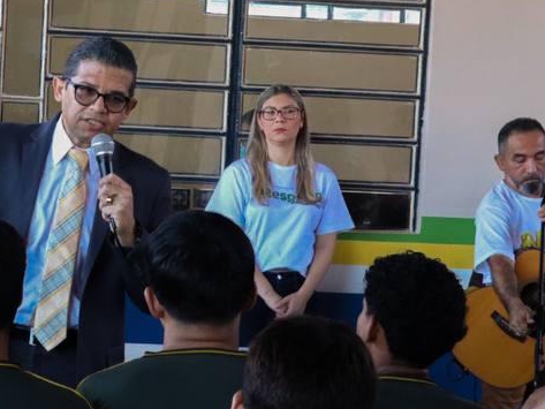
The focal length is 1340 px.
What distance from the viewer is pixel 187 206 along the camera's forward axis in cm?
652

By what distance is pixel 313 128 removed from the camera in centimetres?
666

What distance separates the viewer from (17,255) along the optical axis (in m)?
2.55

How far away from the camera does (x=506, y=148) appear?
6.33m

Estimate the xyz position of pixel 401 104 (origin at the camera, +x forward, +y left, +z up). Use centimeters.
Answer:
(670, -62, 49)

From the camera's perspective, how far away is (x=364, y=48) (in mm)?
6642

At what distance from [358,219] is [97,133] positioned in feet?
10.4

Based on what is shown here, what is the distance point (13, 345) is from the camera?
3726mm

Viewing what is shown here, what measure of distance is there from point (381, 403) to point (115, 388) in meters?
0.52

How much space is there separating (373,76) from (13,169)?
3.23 m

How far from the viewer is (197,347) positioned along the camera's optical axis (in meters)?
2.76

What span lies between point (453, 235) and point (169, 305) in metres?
4.00

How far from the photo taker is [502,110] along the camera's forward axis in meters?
6.70

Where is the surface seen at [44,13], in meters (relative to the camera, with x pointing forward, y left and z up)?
(6.27, 1.07, 0.91)

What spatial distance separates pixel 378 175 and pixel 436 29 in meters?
0.75

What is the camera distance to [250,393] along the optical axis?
2.13 m

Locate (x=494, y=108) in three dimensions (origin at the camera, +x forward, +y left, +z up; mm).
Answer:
(6688, -1065, 462)
